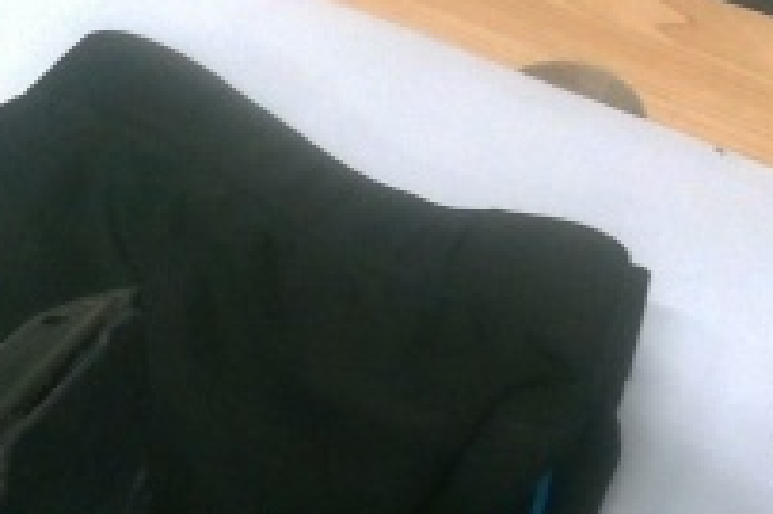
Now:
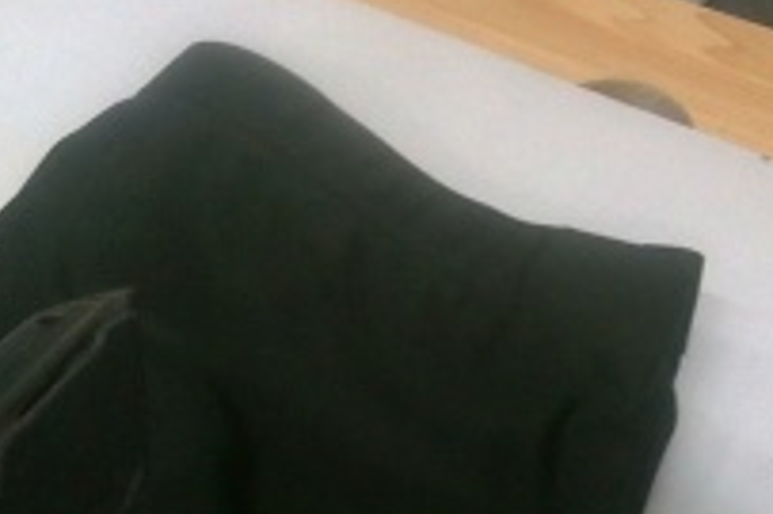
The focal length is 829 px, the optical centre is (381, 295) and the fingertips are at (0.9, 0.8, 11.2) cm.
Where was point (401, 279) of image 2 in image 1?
[319, 276]
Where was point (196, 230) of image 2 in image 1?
[92, 240]
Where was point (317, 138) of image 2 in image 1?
[223, 132]
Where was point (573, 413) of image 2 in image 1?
[507, 403]
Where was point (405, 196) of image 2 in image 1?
[319, 187]
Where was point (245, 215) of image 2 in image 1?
[145, 216]
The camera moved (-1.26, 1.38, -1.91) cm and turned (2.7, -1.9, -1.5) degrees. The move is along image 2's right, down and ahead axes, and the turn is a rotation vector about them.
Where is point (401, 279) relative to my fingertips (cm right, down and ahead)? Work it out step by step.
Match in image 1: (319, 276)
Lens distortion: small
With the camera's turn undone = (319, 276) rotated by (-2.7, 1.9, 1.5) degrees = (347, 314)
Disparity in x = 347 - 401 = -54 px
Pixels from centre = 347 - 381 = -34 px
Depth = (focal length * move right - pixels from centre * move ahead) / disparity = (829 * (-1.26) - (-34) * (-1.91)) / (-54) = (-1044.54 - 64.94) / (-54) = -1109.48 / (-54) = 20.5 cm
Right of the camera = (x - centre x) * depth / focal length = (401 - 381) * 20.5 / 829 = 0.5 cm
Down from the camera = (y - centre y) * depth / focal length = (279 - 295) * 20.5 / 829 = -0.4 cm
From the fingertips = (right, down, depth) - fingertips = (0.5, -0.4, 20.5) - (0.9, 0.8, 11.2) = (-0.4, -1.2, 9.3) cm
If I closed now, would that point be between the fingertips? no
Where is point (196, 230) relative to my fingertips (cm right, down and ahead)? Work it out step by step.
Match in image 1: (92, 240)
Lens distortion: small
With the camera's turn undone = (92, 240) rotated by (-2.7, 1.9, 1.5) degrees = (124, 272)
Disparity in x = 124 - 196 = -72 px
Pixels from centre = 124 - 381 = -257 px
Depth = (focal length * move right - pixels from centre * move ahead) / disparity = (829 * (-1.26) - (-257) * (-1.91)) / (-72) = (-1044.54 - 490.87) / (-72) = -1535.41 / (-72) = 21.3 cm
Right of the camera = (x - centre x) * depth / focal length = (196 - 381) * 21.3 / 829 = -4.8 cm
Down from the camera = (y - centre y) * depth / focal length = (230 - 295) * 21.3 / 829 = -1.7 cm
From the fingertips = (right, down, depth) - fingertips = (-4.8, -1.7, 21.3) - (0.9, 0.8, 11.2) = (-5.7, -2.5, 10.1) cm
If I closed now, would that point be between the fingertips? no
